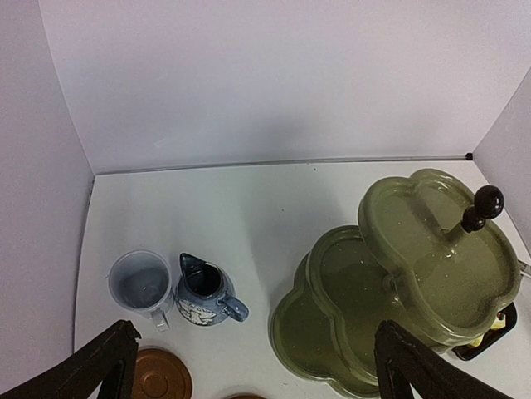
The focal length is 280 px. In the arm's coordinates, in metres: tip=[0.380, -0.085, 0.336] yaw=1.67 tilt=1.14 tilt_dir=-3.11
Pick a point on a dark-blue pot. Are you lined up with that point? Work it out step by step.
Dark-blue pot: at (201, 291)
Spot straight below the gripper: (223, 378)
Offset right in the picture ≈ -0.039 m
Offset up in the picture ≈ 0.116 m
Picture right, in the arm's axes = (cos(yaw), sin(yaw)) = (cos(1.67), sin(1.67)) = (-0.099, 0.995)
Picture up, in the arm's axes = (-sin(yaw), cos(yaw)) = (-0.995, -0.099)
Move = offset right × picture right + offset up × picture up = -0.039 × (-0.099, 0.995) + 0.116 × (-0.995, -0.099) = (-0.112, -0.050) m
Target = tip + move = (0.380, -0.085) + (-0.112, -0.050) = (0.268, -0.135) m
Distance to move = √((-0.112)² + (-0.050)²) = 0.123 m
Lined up (within 0.02 m)? 0.123 ≥ 0.02, so no
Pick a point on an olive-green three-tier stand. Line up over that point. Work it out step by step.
Olive-green three-tier stand: at (398, 283)
Spot straight below the gripper: (223, 378)
Offset right in the picture ≈ 0.128 m
Offset up in the picture ≈ 0.056 m
Picture right, in the arm's axes = (cos(yaw), sin(yaw)) = (cos(1.67), sin(1.67)) = (-0.099, 0.995)
Picture up, in the arm's axes = (-sin(yaw), cos(yaw)) = (-0.995, -0.099)
Move = offset right × picture right + offset up × picture up = 0.128 × (-0.099, 0.995) + 0.056 × (-0.995, -0.099) = (-0.068, 0.122) m
Target = tip + move = (0.380, -0.085) + (-0.068, 0.122) = (0.312, 0.037) m
Distance to move = √((-0.068)² + 0.122²) = 0.140 m
Lined up to begin with (within 0.02 m)? 0.140 ≥ 0.02, so no
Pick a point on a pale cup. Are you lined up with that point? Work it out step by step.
Pale cup: at (139, 282)
Spot straight below the gripper: (223, 378)
Offset right in the picture ≈ -0.133 m
Offset up in the picture ≈ 0.126 m
Picture right, in the arm's axes = (cos(yaw), sin(yaw)) = (cos(1.67), sin(1.67)) = (-0.099, 0.995)
Picture up, in the arm's axes = (-sin(yaw), cos(yaw)) = (-0.995, -0.099)
Move = offset right × picture right + offset up × picture up = -0.133 × (-0.099, 0.995) + 0.126 × (-0.995, -0.099) = (-0.112, -0.145) m
Target = tip + move = (0.380, -0.085) + (-0.112, -0.145) = (0.268, -0.230) m
Distance to move = √((-0.112)² + (-0.145)²) = 0.183 m
Lined up (within 0.02 m)? 0.183 ≥ 0.02, so no
